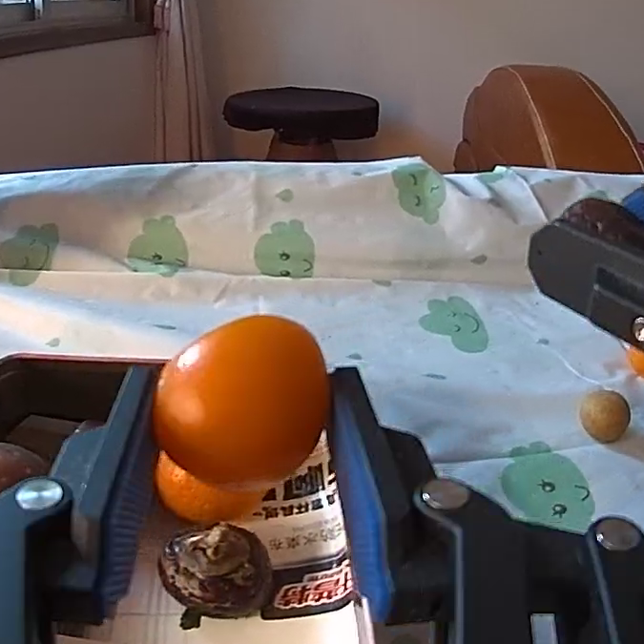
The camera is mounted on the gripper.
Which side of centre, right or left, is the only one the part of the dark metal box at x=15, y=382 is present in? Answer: Left
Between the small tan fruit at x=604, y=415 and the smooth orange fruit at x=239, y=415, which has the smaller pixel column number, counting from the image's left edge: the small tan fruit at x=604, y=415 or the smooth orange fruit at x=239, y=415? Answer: The smooth orange fruit
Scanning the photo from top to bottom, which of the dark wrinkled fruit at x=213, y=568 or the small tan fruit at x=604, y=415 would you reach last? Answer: The dark wrinkled fruit
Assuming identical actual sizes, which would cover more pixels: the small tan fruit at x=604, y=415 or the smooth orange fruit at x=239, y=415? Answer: The smooth orange fruit
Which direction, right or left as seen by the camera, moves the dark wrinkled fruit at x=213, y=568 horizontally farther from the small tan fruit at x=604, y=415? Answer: Left
